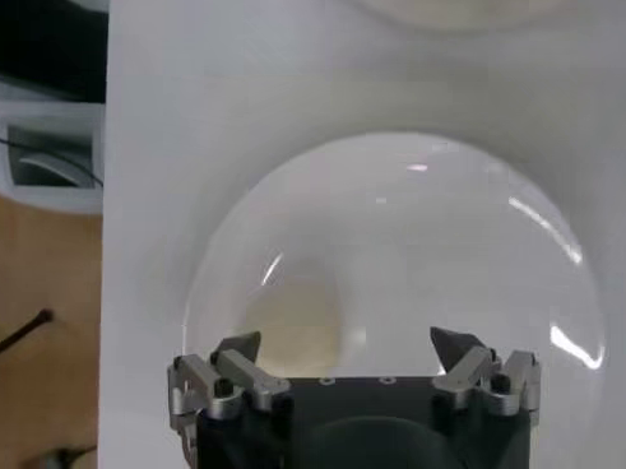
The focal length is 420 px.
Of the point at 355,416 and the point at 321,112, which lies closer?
the point at 355,416

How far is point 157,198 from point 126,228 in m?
0.03

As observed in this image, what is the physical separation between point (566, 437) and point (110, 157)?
16.63 inches

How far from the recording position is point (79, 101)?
32.18 inches

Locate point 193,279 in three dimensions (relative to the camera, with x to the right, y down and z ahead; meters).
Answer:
(-0.089, 0.034, 0.315)

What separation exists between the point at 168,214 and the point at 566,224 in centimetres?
30.2

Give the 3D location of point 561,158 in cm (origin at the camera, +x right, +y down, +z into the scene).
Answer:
(19.4, -5.9, 32.0)

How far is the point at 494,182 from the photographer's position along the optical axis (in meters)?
0.31

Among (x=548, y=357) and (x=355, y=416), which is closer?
(x=355, y=416)

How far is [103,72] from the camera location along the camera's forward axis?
0.81m

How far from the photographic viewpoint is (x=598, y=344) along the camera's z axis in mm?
313

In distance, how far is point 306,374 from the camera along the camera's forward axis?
0.33 metres

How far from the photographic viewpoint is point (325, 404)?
150 mm

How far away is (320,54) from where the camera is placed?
32.4cm

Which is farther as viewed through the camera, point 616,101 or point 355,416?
point 616,101

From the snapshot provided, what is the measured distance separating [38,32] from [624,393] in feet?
3.00

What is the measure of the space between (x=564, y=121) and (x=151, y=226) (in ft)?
1.09

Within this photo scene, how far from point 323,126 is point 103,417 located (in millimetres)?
290

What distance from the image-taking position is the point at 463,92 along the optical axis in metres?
0.32

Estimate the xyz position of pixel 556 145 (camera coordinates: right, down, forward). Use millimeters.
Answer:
(190, -69, 320)

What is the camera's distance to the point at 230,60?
1.072 ft
